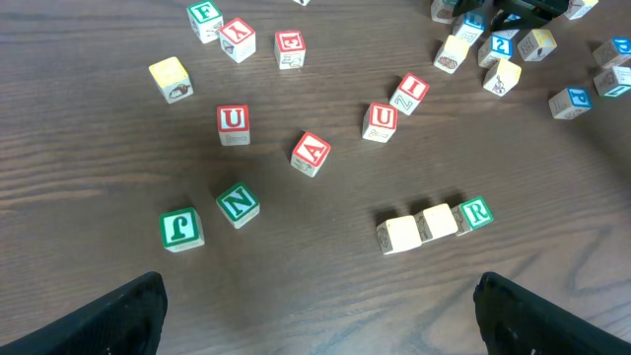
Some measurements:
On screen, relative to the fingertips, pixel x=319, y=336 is lower.
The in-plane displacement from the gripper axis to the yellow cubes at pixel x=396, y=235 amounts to 7 cm to the right and 11 cm down.
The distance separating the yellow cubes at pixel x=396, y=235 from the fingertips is 22 cm.
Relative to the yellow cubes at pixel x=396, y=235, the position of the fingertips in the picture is lower.
